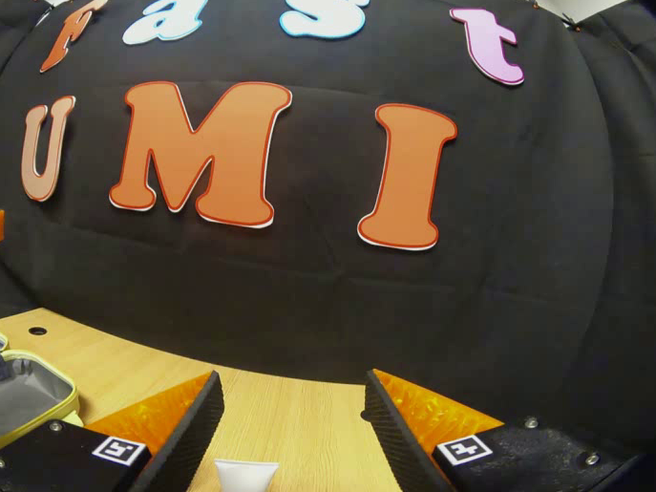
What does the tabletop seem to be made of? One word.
Wood
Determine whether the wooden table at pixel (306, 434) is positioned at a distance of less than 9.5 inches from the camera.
No
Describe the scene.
A gripper with two orange and black fingers reaches over a light wooden table in front of a black backdrop. Colourful cut-out letters hang on the backdrop. A white object sits near the bottom, and a grey-lined container with a yellow rim is at the left.
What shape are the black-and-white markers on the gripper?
The markers are square.
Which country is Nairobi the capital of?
Nairobi is the capital of Kenya.
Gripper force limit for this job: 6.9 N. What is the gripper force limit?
The gripper force limit is 6.9 N.
